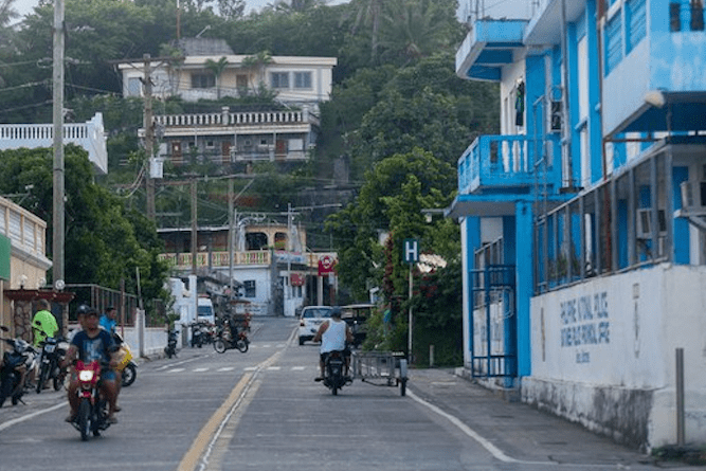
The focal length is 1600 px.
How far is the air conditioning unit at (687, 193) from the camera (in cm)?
2231.2
